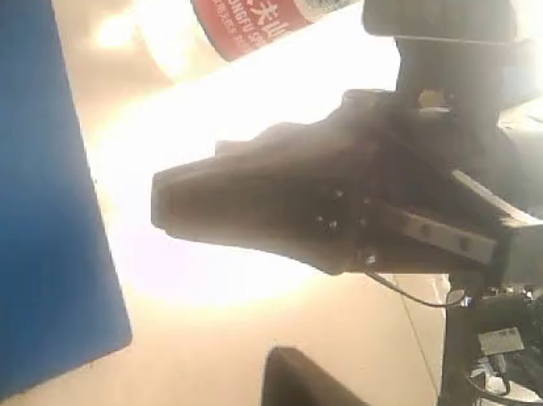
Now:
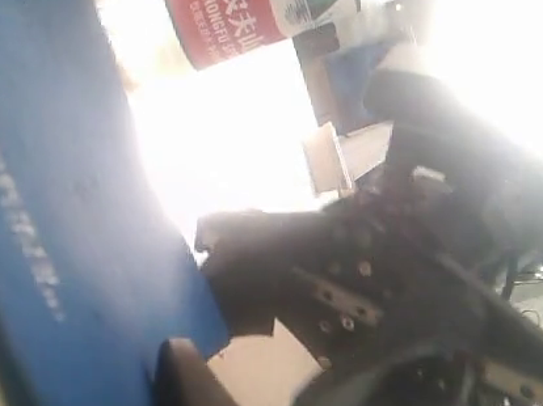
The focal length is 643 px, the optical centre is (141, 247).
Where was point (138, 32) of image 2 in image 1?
[167, 29]
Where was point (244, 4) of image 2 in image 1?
out of view
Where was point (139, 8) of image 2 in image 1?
[167, 6]
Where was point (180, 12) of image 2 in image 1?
[204, 6]
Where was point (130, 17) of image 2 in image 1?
[159, 16]
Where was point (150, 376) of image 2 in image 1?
on the gripper
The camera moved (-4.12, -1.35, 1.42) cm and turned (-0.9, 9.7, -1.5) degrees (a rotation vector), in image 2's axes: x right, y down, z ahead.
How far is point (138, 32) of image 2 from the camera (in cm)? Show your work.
Same point in image 1: (167, 29)
Lens distortion: small
With the camera's turn undone = (167, 29) rotated by (0.9, -9.7, 1.5) degrees = (63, 15)
Shift in x = 63 - 138 = -75 px
Pixels from centre = 63 - 141 = -78 px
Depth = (focal length · move right - pixels from centre · move ahead) / shift = (643 · (-4.12) - (-78) · 1.42) / (-75) = (-2649.16 - (-110.76)) / (-75) = -2538.4 / (-75) = 33.8 cm
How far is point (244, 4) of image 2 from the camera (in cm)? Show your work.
Same point in image 1: out of view, so can't triangulate
Estimated depth ≈ 32.0 cm
